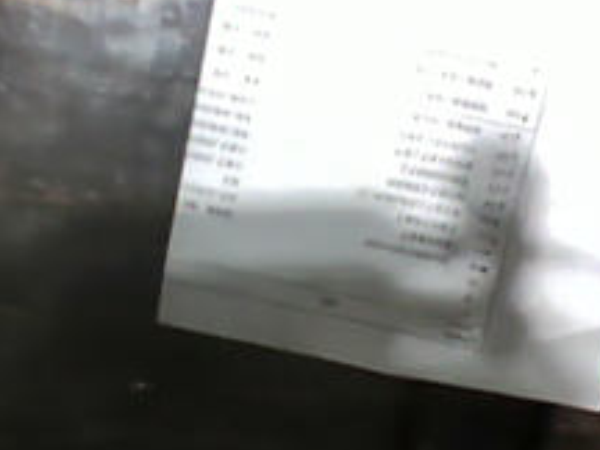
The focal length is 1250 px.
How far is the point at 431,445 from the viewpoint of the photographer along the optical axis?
1.409 feet

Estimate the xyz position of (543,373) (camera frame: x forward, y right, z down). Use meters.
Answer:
(0.417, 0.080, 0.049)

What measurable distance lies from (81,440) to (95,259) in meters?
0.062

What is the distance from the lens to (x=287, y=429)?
0.423m

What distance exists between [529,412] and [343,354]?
0.069 meters

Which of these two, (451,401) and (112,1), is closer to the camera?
(112,1)

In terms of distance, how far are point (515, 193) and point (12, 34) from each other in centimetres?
16.7

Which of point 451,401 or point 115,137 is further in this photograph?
point 451,401

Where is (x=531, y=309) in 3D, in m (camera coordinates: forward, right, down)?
(0.415, 0.076, 0.028)

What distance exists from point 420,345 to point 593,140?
8.6 cm

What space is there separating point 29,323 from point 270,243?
0.083 m

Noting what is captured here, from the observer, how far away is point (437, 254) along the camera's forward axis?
412 millimetres

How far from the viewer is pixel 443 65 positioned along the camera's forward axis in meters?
0.403

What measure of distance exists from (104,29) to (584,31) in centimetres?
15.1

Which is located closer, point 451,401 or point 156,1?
point 156,1

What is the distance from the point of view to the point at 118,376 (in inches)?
16.26

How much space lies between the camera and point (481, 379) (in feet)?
1.373

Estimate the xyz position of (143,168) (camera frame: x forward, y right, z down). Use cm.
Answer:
(40.2, -5.0, -1.8)

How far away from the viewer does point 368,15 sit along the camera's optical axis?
0.398 metres

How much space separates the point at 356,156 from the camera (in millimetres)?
405

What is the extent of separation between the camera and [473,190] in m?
0.410
